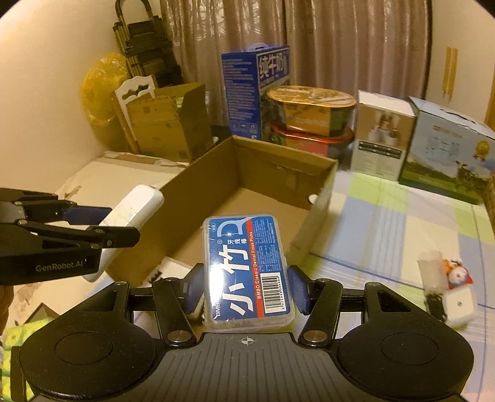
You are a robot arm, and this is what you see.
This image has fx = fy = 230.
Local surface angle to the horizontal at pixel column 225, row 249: 8 deg
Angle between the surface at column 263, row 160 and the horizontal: 89 deg
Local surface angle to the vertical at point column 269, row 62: 2 deg
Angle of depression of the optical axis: 42 deg
